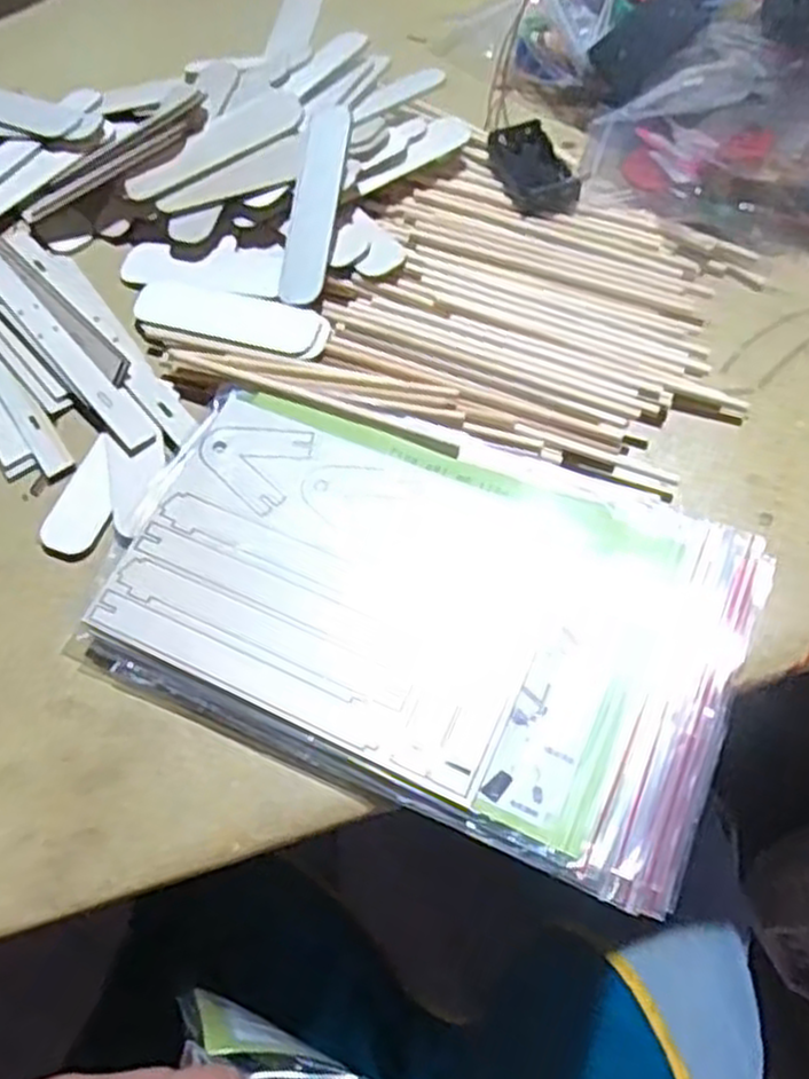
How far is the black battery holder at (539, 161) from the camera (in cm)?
47.1
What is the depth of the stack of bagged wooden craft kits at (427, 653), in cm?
36.9
